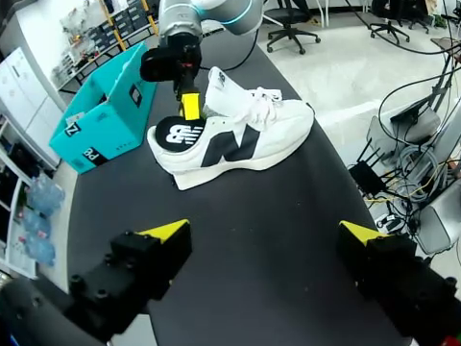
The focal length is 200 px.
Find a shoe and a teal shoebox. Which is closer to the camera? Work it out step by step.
Shoe: pixel (251, 130), depth ≈ 32.2 cm
Teal shoebox: pixel (104, 122), depth ≈ 36.0 cm
Comparison: 32.2 < 36.0
Closer to the camera: shoe
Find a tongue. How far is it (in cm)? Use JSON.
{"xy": [228, 98], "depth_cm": 28.4}
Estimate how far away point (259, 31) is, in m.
2.693
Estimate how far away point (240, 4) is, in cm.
36.1
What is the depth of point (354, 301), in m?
0.201
